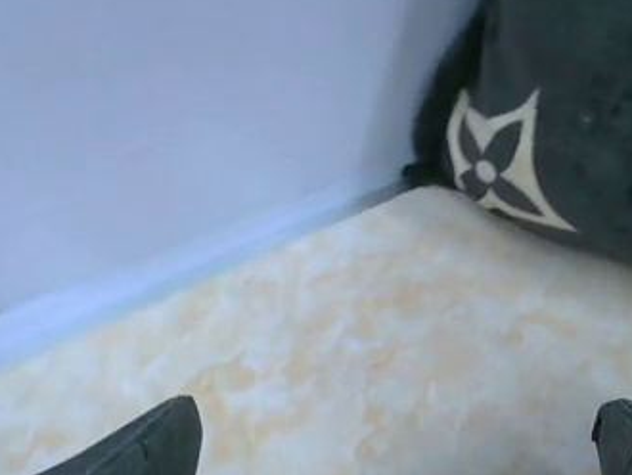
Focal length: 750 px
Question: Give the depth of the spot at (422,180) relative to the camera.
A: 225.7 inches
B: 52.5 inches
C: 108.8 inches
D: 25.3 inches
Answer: D

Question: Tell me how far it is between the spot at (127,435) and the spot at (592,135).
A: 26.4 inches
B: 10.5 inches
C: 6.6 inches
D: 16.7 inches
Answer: D

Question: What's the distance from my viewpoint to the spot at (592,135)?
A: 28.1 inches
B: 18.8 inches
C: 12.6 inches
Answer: B

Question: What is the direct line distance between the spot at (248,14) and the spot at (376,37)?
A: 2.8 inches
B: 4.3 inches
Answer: B

